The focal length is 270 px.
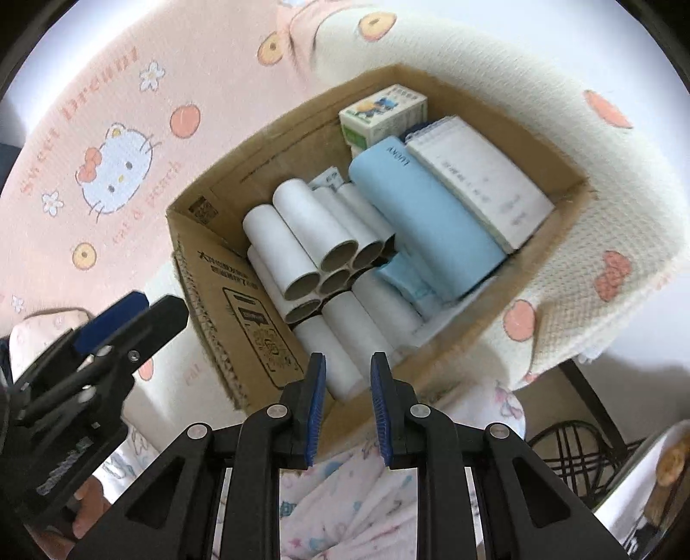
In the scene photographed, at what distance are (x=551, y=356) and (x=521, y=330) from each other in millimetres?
60

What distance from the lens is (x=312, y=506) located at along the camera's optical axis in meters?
0.238

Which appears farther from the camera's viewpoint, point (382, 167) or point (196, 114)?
point (196, 114)

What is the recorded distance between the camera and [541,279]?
0.263 metres

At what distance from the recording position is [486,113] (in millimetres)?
178

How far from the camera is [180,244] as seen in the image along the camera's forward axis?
0.653 ft

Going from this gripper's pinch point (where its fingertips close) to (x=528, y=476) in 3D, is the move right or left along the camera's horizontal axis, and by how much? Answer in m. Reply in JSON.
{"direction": "right", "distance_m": 0.051}

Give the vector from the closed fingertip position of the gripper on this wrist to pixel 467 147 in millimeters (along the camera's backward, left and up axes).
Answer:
(-80, -120, 174)

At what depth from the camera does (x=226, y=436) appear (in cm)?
6.7

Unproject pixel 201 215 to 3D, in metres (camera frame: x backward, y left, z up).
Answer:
(-0.268, 0.165, 0.086)

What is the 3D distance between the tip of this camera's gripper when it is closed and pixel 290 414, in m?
0.059

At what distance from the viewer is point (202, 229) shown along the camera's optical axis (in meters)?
0.270

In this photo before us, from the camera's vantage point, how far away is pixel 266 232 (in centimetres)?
27.1

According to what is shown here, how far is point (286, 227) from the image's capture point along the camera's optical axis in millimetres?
274

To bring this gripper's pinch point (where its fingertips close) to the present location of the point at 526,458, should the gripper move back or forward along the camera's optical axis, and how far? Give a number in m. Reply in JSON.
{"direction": "back", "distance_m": 0.080}

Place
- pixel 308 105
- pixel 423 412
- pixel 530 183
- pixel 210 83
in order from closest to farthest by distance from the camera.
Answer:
pixel 423 412 → pixel 530 183 → pixel 308 105 → pixel 210 83

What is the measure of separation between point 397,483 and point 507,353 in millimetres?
221

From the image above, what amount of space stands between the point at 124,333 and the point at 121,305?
73 millimetres

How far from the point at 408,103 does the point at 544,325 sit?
1.047 feet

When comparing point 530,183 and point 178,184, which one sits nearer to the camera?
point 530,183

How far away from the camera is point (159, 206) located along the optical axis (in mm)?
440

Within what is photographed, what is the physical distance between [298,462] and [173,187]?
57.5 cm

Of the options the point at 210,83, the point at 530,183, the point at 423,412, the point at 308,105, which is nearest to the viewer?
the point at 423,412

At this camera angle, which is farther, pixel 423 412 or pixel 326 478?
pixel 326 478

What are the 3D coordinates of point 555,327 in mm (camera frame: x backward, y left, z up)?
(-254, -269, -49)

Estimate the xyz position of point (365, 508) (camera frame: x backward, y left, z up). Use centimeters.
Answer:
(-19.6, -2.2, -22.1)

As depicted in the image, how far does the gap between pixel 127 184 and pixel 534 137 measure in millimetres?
644
